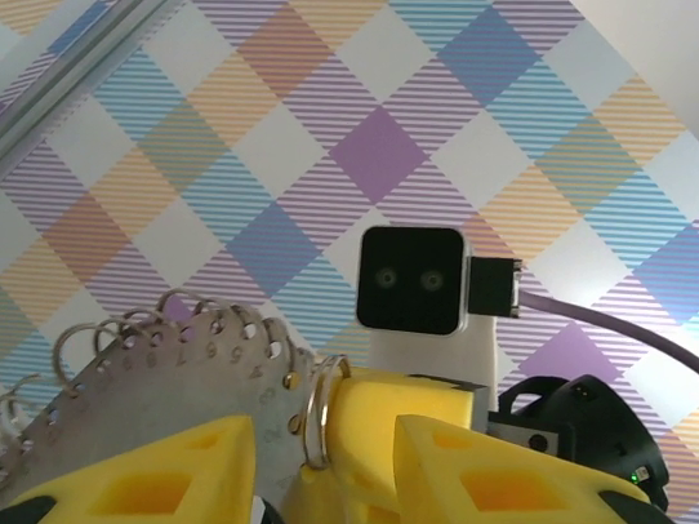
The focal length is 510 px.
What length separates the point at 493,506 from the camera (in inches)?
2.99

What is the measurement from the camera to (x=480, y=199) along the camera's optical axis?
0.622 m

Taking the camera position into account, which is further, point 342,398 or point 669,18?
point 669,18

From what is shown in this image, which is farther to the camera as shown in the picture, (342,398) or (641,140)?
(641,140)

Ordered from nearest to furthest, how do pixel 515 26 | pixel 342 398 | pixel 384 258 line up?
pixel 342 398 → pixel 384 258 → pixel 515 26

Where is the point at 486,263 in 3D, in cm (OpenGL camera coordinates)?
(5.2, -0.1, -19.6)

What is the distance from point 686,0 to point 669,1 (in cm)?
3.5

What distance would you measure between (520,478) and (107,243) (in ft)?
2.175

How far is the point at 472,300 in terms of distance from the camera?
0.642ft

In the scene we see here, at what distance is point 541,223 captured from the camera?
0.621m

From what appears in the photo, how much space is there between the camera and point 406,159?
2.043 feet

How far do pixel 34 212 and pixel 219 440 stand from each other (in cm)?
69.3

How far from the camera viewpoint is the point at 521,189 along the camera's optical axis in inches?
24.38

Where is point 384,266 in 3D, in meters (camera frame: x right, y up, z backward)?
(0.014, -0.002, -0.199)

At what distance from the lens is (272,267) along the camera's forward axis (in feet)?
2.086

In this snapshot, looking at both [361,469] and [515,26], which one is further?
[515,26]

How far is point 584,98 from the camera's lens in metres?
0.609

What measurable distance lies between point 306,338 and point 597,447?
44.8 centimetres

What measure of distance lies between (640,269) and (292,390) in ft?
2.027

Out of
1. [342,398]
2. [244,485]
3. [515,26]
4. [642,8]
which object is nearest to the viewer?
[244,485]

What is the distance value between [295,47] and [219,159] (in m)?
0.169

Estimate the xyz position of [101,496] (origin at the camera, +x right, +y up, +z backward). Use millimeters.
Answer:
(-32, -31, -65)

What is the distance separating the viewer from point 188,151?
63.1 cm
